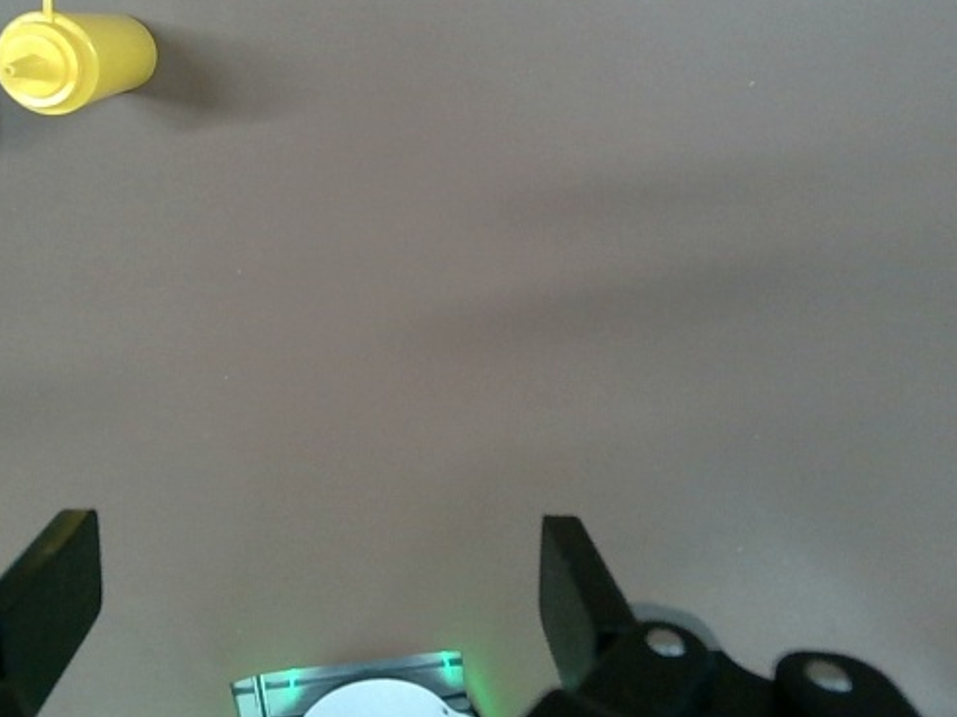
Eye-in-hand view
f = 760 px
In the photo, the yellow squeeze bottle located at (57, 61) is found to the left of the gripper.
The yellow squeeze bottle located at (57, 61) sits 344 mm from the camera.
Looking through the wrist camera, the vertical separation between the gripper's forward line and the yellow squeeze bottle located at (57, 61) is 128 mm up.
